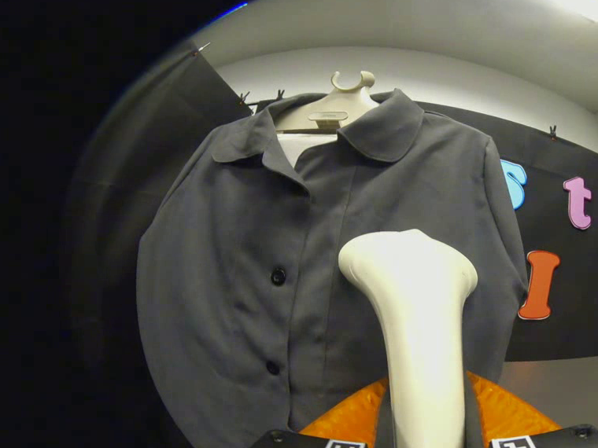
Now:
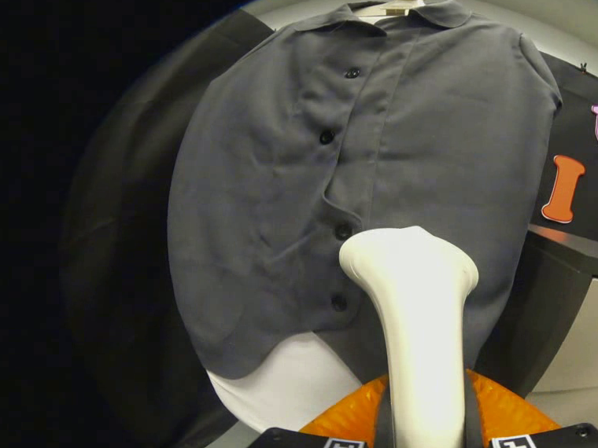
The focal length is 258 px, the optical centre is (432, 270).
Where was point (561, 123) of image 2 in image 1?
[533, 213]
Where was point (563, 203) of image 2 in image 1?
[540, 299]
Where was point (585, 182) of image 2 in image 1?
[561, 273]
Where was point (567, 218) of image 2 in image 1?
[545, 313]
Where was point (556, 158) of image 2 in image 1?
[530, 255]
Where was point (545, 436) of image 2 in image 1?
on the gripper
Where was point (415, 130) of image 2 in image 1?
[353, 354]
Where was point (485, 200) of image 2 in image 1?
hidden
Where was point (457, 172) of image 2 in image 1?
hidden
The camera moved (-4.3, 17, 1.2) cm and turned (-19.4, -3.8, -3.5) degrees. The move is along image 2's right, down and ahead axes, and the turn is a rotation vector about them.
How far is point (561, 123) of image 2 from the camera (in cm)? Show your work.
Match in image 1: (533, 213)
Lens distortion: too large to triangulate
Estimated depth ≈ 89.9 cm
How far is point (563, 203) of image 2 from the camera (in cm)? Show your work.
Match in image 1: (540, 299)
Lens distortion: too large to triangulate
Estimated depth ≈ 104.1 cm
